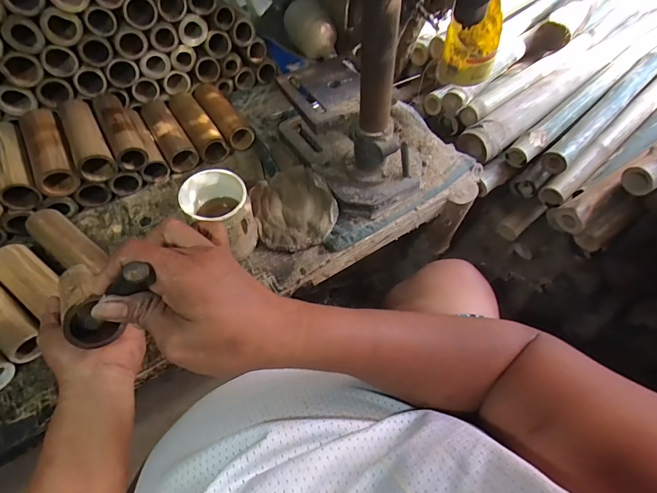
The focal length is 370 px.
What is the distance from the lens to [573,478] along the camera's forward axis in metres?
0.209

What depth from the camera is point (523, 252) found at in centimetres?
81.8

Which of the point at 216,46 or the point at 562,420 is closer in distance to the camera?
the point at 562,420

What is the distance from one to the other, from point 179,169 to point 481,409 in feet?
2.126

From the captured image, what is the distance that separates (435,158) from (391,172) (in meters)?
0.110

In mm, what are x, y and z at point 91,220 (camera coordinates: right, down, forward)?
(-419, -47, 660)

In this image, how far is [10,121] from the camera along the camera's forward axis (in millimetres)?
654

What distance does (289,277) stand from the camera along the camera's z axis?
1.943 feet

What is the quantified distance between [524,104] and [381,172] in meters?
0.381

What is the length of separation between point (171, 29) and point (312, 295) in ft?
2.386

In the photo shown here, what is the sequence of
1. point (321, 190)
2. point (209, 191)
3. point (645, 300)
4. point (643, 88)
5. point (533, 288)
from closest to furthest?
1. point (209, 191)
2. point (321, 190)
3. point (645, 300)
4. point (643, 88)
5. point (533, 288)

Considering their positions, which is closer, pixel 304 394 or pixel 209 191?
pixel 304 394

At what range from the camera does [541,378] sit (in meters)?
0.279

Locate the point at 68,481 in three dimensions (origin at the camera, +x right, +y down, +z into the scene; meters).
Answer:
(-0.209, 0.189, 0.299)

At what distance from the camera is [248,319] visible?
9.35 inches

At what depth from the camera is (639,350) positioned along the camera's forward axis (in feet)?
2.789

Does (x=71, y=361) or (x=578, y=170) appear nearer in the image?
(x=71, y=361)

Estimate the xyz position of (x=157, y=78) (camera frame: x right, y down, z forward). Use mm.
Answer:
(-341, -334, 742)

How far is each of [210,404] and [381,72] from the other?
1.454 feet

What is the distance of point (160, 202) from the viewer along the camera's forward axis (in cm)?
67.9

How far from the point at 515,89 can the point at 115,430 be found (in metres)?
0.918

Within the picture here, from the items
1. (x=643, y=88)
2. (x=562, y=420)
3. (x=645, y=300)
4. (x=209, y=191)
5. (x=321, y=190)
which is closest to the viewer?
(x=562, y=420)

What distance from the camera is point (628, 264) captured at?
0.683 m
